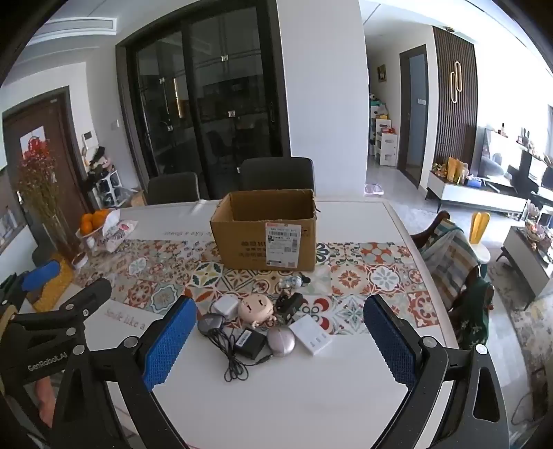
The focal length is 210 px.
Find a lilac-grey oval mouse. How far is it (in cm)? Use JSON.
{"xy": [282, 341], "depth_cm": 33.4}
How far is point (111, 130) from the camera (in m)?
1.419
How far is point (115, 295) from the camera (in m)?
0.465
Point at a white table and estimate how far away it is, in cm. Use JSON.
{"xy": [277, 404], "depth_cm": 26.4}
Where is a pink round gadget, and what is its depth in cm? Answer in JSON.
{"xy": [256, 308], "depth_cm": 38.6}
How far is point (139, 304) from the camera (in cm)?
44.2
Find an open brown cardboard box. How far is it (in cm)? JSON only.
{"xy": [264, 235], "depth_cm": 45.3}
